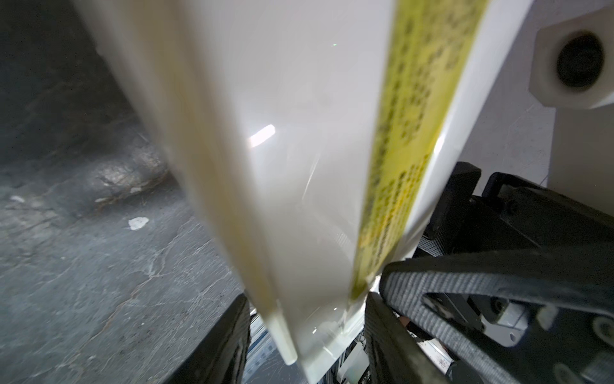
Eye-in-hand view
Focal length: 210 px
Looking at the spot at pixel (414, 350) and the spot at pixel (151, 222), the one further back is the spot at pixel (151, 222).
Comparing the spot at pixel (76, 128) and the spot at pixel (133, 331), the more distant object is the spot at pixel (133, 331).
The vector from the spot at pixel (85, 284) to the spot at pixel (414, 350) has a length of 0.13 meters.
